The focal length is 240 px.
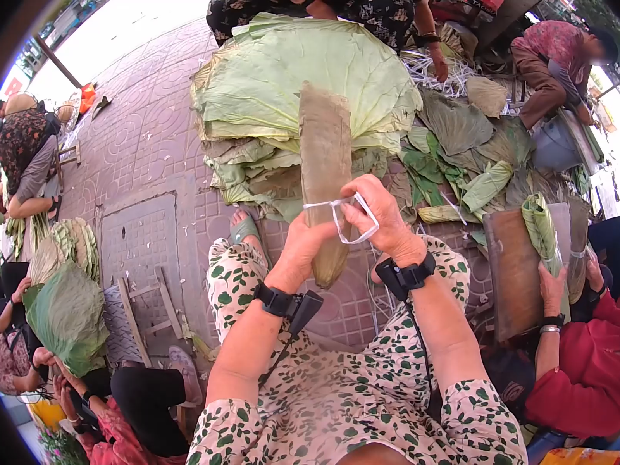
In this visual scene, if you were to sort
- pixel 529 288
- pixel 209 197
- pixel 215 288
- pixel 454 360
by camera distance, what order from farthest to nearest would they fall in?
pixel 209 197, pixel 529 288, pixel 215 288, pixel 454 360

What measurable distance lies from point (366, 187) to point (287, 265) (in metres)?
0.150

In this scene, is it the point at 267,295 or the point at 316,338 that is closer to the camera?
the point at 267,295

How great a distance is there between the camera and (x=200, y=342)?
28.63 inches

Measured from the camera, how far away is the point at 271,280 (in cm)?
32.2

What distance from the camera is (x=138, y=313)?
0.752 meters

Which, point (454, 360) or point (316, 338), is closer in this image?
point (454, 360)

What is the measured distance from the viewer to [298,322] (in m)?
0.341

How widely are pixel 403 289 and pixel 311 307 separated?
146 mm

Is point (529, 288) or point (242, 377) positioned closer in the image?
point (242, 377)

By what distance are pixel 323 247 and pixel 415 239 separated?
13.6 cm

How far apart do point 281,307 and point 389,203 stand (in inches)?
8.11

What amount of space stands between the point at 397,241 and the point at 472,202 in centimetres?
61.9

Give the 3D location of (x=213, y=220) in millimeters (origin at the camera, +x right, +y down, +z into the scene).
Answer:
(-342, -43, 796)

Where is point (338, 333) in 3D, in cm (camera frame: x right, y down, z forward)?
(8.9, 32.5, 71.9)

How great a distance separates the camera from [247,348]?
0.991 feet

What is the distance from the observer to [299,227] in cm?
35.4

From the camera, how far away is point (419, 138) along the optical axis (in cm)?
85.7

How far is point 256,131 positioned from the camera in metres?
0.468

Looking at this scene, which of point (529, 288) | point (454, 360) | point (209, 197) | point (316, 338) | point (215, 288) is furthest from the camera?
point (209, 197)

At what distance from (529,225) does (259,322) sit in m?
0.668

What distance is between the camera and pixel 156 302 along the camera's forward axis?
76.6 cm

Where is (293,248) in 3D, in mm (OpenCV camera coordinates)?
(-23, 22, 327)
